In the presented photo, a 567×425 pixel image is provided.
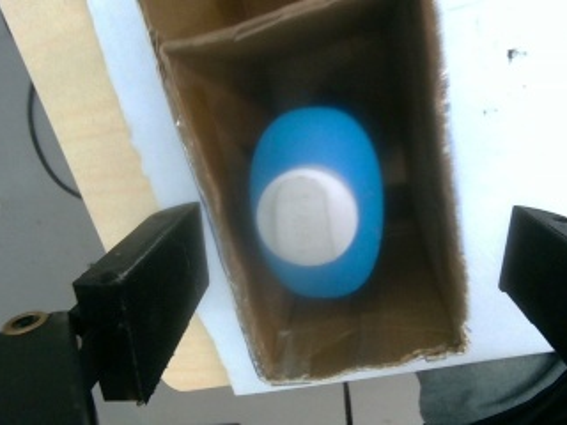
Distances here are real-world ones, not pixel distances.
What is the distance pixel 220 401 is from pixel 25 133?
38.37 inches

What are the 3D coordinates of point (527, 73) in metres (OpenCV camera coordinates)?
(0.177, -0.101, 0.263)

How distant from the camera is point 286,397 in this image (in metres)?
1.22

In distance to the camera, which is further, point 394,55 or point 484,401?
point 484,401

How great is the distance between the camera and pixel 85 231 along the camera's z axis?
112.9 cm

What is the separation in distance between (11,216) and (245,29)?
1257 mm

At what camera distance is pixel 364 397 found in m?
1.12

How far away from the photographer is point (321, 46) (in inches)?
10.82

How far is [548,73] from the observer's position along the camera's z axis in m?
0.26

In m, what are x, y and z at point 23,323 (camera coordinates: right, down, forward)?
(-0.044, 0.019, 0.069)

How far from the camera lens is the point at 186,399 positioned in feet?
4.27

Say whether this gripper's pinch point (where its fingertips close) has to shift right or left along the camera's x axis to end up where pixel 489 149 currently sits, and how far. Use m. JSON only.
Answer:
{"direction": "right", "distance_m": 0.140}

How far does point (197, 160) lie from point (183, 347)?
0.993 feet

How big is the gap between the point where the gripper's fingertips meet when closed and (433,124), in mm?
63

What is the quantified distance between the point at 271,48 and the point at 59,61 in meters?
0.22

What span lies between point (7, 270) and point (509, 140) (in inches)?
54.56

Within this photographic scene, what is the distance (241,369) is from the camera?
387mm

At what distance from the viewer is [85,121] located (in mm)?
352

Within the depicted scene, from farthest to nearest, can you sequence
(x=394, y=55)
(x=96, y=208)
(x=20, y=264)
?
(x=20, y=264) → (x=96, y=208) → (x=394, y=55)

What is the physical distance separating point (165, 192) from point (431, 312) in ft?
0.83

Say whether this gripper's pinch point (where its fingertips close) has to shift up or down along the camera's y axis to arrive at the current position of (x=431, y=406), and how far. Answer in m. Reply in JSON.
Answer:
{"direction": "down", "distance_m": 0.242}

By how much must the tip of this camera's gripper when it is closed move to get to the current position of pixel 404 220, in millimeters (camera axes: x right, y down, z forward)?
(79, -1, 191)

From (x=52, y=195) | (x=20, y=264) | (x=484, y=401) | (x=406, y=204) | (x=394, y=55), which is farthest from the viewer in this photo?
(x=20, y=264)

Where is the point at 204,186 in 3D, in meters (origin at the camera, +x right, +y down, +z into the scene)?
(-0.031, -0.010, 0.157)

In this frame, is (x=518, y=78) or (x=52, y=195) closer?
(x=518, y=78)

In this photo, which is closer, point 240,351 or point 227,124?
point 227,124

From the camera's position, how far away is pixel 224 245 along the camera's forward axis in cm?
16.4
